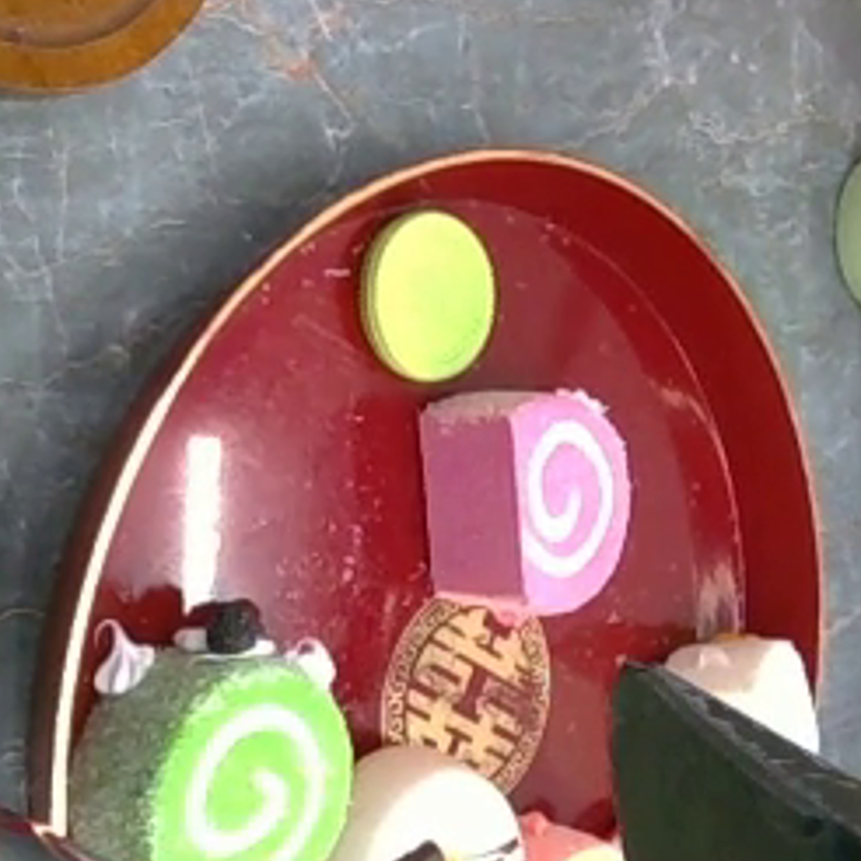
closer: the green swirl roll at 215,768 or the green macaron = green swirl roll
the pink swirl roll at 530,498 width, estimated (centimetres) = 6
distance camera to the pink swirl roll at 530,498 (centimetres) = 35
